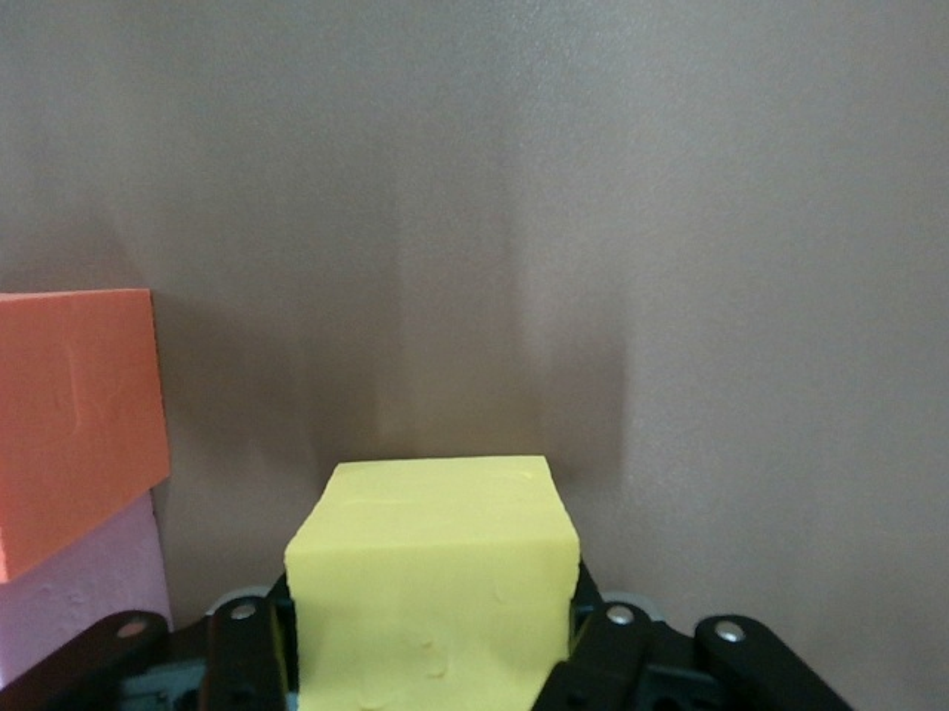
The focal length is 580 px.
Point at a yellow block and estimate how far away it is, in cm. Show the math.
Location: (433, 566)
Edges: (289, 583), (574, 583)
Size in the image = 574 - 289 = 285 px
Actual size ≈ 6.0 cm
Distance = focal length × actual size / size in the image = 580 × 6.0 / 285 = 12.2 cm
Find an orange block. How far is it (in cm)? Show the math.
Location: (83, 443)
Edges: (84, 292), (84, 533)
Size in the image = 533 - 292 = 241 px
Actual size ≈ 6.0 cm
Distance = focal length × actual size / size in the image = 580 × 6.0 / 241 = 14.4 cm
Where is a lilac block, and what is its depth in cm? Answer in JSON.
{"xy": [110, 571], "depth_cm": 16.0}
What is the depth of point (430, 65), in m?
0.16
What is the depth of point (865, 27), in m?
0.15
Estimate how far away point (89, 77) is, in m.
0.16
